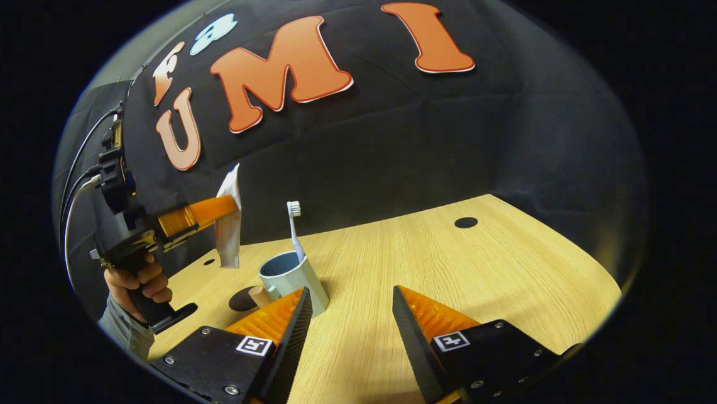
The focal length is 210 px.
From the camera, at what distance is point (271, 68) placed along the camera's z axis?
1.211 feet

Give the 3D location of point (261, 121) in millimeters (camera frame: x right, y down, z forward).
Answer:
(-253, -244, 453)

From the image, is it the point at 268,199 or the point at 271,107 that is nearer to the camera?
the point at 271,107

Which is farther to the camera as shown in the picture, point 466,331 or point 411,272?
point 411,272

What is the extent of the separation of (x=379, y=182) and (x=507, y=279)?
395 millimetres

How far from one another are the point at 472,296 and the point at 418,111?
0.429 metres

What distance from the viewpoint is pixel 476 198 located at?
50.6 centimetres

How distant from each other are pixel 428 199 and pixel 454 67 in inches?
16.03

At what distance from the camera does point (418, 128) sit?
17.15 inches

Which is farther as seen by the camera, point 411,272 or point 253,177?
point 253,177

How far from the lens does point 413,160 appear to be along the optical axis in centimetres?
48.1

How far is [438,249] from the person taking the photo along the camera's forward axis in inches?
13.45

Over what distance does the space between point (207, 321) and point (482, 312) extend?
1.485ft

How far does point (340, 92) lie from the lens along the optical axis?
405mm

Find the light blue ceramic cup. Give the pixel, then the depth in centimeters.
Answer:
[294,284], 22.6 centimeters

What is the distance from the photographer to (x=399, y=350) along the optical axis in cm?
15.8

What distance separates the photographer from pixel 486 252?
27.9 centimetres

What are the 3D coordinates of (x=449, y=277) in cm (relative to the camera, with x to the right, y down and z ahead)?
(13.6, 12.4, 25.8)
